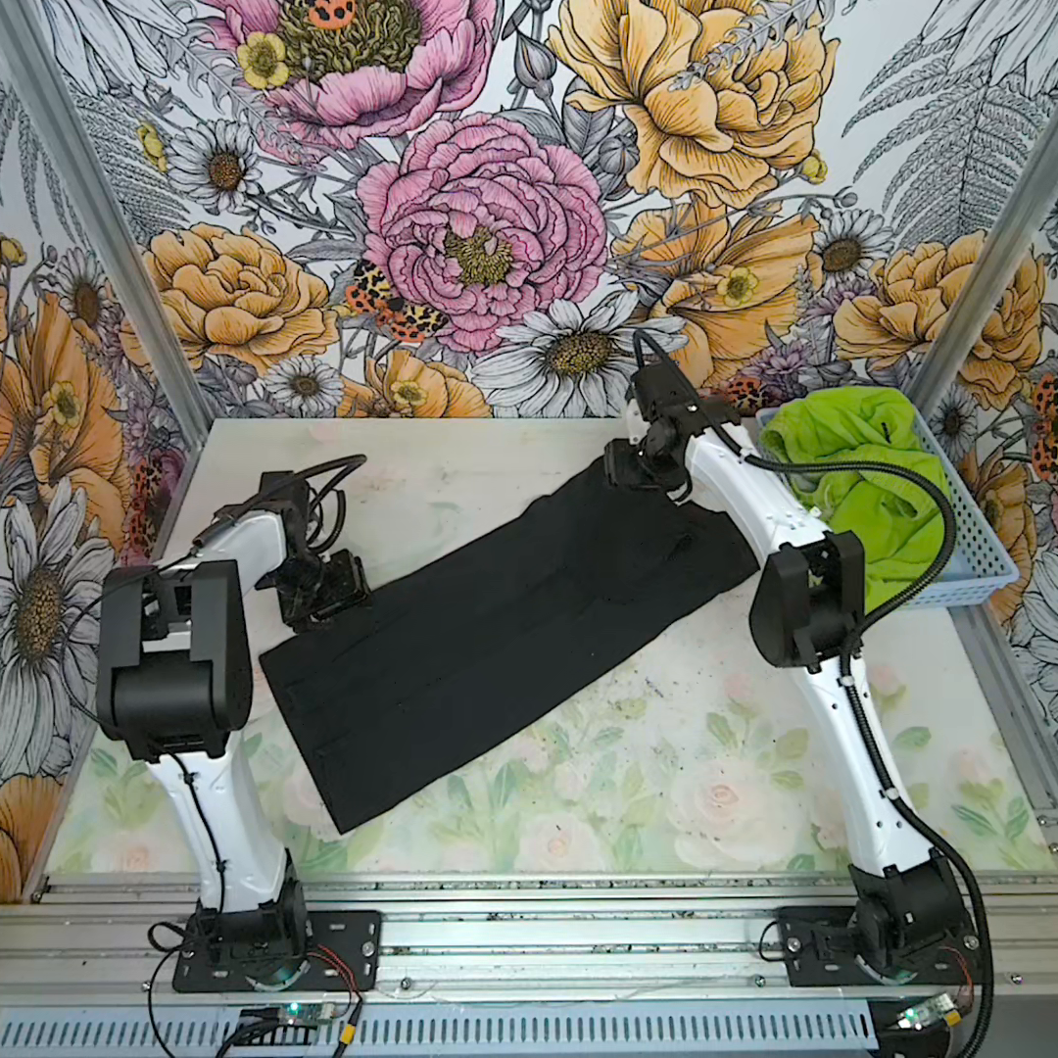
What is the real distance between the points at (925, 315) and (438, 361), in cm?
74.7
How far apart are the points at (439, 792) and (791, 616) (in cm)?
45.1
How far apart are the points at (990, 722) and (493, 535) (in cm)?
68.6
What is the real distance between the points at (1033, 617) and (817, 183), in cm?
64.1
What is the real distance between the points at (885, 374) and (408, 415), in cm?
79.0
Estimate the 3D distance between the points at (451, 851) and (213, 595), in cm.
44.1
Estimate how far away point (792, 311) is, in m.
1.11
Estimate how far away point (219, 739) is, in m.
0.54
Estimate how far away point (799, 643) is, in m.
0.70
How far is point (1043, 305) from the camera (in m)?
0.97
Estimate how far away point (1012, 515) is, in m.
1.03
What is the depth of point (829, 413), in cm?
111.8
